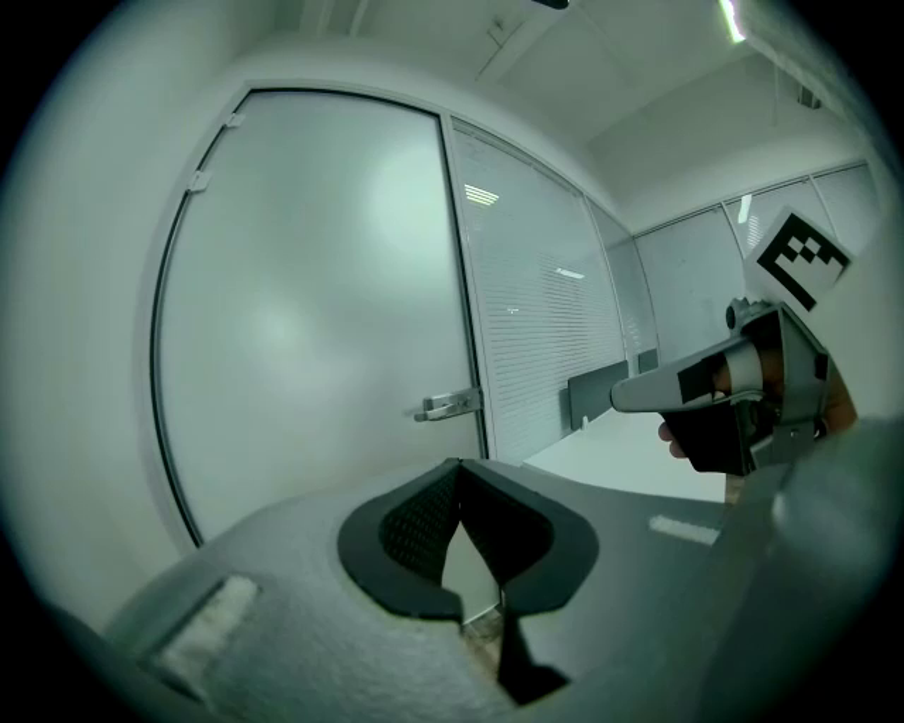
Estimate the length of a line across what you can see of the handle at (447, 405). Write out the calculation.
True size ~ 20.2 cm
Opposite edges: (411, 413), (480, 398)
Apparent size = sqrt((480 - 411)**2 + (413 - 398)**2) = 71 px
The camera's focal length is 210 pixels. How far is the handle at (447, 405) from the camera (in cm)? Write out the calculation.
Distance from the camera = focal length * true size / apparent size = 210 * 20.2 / 71 = 59.7 cm
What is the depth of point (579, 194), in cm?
127.6
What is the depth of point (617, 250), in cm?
146.9
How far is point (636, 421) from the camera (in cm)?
74.4
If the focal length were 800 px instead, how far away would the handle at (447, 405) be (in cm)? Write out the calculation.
Distance from the camera = focal length * true size / apparent size = 800 * 20.2 / 71 = 227.6 cm
